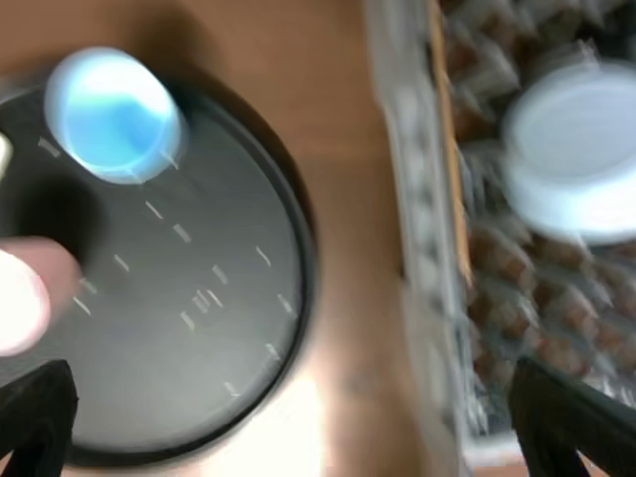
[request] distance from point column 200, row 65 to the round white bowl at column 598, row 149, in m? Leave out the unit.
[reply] 0.296
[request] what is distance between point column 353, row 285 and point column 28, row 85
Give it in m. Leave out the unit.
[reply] 0.325
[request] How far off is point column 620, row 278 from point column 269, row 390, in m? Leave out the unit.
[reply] 0.321
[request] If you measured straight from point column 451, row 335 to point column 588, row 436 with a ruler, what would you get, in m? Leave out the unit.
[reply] 0.234
